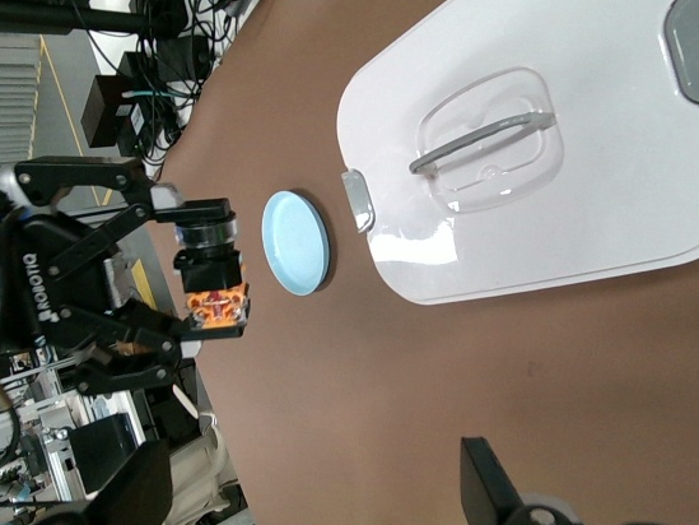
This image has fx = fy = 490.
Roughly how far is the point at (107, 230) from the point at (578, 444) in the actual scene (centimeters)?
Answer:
53.2 centimeters
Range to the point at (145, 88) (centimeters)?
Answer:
115.6 centimeters
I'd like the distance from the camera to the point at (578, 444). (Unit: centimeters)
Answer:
55.2 centimeters
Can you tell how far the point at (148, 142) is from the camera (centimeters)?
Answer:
125.6 centimeters
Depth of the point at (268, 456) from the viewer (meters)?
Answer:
1.174 meters
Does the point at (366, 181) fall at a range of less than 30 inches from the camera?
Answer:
yep
